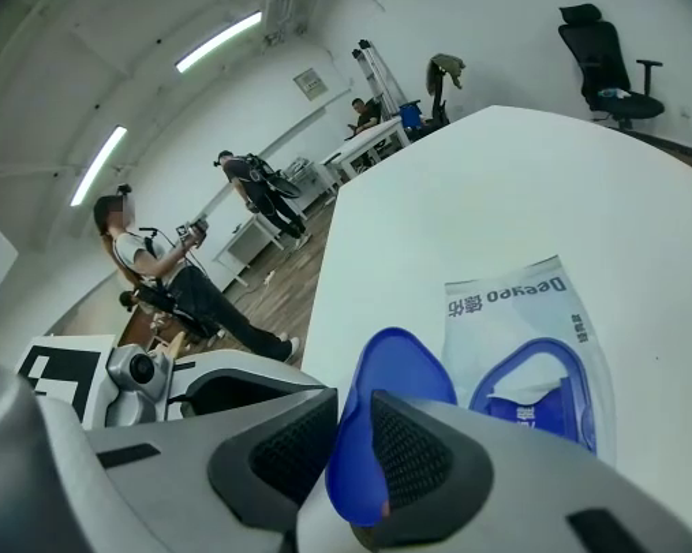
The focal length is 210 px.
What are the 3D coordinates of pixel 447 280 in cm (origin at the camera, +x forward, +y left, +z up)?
(20.3, -10.7, -0.4)

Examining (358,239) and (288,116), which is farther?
(288,116)

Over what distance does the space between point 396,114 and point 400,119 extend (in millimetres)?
834

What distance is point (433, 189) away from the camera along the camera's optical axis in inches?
13.32

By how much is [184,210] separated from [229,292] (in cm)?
169.7

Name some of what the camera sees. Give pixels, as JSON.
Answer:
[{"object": "white bench", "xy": [572, 164]}, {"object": "blue lid", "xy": [391, 376]}, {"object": "wet wipes pack", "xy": [516, 298]}]

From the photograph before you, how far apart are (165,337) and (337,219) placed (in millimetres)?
3884

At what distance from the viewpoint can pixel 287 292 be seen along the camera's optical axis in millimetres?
2148

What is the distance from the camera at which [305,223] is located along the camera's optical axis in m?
3.456

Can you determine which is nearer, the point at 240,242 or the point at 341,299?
the point at 341,299

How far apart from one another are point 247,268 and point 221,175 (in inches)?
69.11

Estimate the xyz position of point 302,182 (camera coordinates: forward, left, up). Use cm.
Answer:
(365.5, 82.3, 177.3)

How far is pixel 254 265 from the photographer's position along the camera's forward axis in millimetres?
3585

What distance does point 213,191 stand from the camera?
314.2cm

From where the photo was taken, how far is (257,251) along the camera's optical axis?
3.739m

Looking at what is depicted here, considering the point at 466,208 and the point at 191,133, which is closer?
the point at 466,208

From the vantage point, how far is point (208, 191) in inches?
122.47

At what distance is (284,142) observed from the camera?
10.630ft
